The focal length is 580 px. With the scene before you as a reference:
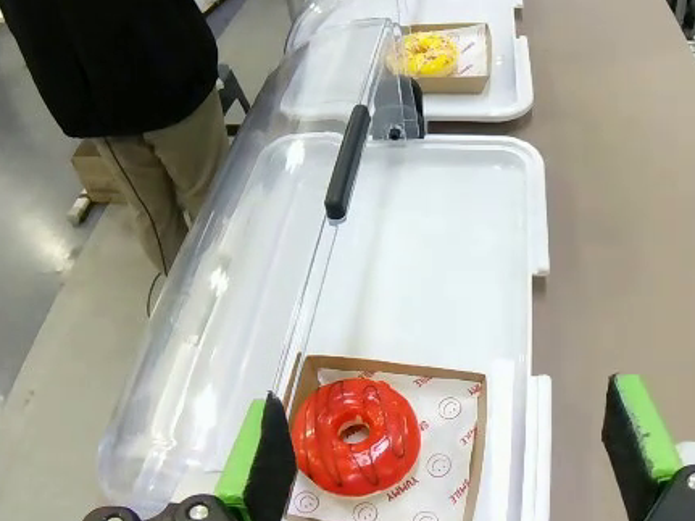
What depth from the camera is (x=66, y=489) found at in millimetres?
1380

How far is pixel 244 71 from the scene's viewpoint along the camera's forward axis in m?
2.424

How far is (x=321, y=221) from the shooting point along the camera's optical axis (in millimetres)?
328

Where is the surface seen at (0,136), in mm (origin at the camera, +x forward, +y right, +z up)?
(2544, -1758, 594)

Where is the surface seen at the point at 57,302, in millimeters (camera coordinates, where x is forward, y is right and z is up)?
(1803, -977, -150)

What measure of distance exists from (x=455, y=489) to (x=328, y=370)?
0.441 ft

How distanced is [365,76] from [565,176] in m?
0.269

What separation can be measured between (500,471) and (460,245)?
22.1 centimetres

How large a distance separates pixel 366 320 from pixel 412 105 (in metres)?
0.225

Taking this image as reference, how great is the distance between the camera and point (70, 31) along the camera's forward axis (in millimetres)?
763

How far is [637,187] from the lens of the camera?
0.555 meters

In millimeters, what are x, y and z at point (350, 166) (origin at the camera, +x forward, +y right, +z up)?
(338, 2, 54)

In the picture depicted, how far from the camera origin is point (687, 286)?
0.475 metres

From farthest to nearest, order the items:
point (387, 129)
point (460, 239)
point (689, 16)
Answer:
point (689, 16) > point (387, 129) > point (460, 239)

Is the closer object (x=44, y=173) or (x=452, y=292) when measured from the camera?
(x=452, y=292)

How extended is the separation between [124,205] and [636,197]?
1875mm

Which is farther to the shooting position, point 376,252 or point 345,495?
point 376,252

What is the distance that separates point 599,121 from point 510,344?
327 mm

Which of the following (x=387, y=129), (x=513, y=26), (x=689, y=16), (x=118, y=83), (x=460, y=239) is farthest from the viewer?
(x=689, y=16)

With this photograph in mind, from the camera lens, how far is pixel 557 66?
0.707 m

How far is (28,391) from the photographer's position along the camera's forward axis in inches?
62.88

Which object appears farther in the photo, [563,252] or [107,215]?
[107,215]

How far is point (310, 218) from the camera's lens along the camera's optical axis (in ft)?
1.098
